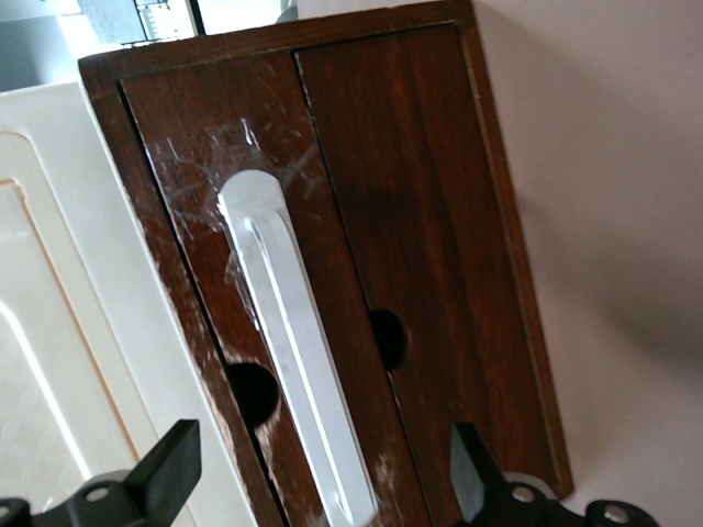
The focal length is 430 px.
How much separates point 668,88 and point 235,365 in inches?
9.19

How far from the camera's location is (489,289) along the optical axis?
0.900 ft

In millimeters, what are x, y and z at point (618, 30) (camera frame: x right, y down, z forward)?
(113, -103, 182)

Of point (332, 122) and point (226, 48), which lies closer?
point (226, 48)

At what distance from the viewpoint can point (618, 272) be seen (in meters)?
0.224

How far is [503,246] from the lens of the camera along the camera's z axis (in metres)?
0.274

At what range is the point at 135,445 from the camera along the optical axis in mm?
211

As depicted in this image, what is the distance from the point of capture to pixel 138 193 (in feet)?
0.645

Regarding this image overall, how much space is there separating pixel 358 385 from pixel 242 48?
0.617ft

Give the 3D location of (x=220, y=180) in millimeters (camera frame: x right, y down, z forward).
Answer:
(-66, -44, 208)

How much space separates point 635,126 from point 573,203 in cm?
5.3

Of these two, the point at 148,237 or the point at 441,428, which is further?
the point at 441,428

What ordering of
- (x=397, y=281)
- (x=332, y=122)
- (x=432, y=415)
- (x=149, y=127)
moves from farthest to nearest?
(x=432, y=415) > (x=397, y=281) > (x=332, y=122) > (x=149, y=127)

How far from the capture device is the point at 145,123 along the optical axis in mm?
194

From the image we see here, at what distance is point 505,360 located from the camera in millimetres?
286

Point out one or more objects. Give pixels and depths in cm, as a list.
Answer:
- cream panel (55, 328): 19.2 cm
- white bar handle (291, 351): 22.0 cm

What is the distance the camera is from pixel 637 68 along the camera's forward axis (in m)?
0.180

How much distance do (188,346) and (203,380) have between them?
2.0 cm
